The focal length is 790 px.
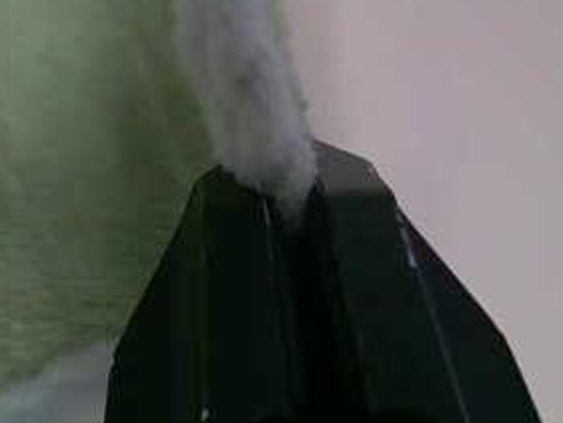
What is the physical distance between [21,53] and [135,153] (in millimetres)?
21

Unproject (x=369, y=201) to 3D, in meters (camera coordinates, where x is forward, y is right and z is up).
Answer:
(0.076, 0.008, 0.001)

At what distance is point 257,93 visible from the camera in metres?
0.085

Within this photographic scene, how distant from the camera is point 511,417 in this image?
0.216 feet

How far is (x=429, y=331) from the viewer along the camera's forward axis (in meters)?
0.067

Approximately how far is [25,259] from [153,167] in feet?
0.069

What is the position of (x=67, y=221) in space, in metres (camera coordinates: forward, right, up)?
(0.104, -0.028, -0.001)

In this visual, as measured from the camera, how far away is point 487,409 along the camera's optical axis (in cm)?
6.5

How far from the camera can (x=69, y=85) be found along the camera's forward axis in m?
0.105

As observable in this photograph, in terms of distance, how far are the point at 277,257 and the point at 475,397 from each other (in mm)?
20

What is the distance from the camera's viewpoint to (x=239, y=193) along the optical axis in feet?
0.255

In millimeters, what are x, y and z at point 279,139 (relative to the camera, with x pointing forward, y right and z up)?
(81, 0, 7)

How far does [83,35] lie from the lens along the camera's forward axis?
105mm

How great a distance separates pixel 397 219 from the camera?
2.94 inches

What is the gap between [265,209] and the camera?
0.076 meters
